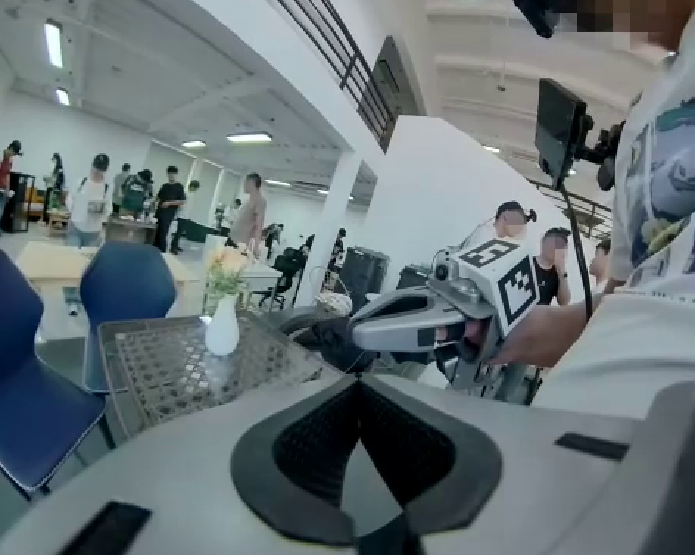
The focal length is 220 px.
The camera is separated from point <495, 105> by 4.03m.
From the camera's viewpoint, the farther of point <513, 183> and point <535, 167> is point <535, 167>.
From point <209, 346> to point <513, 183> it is 4.02m.
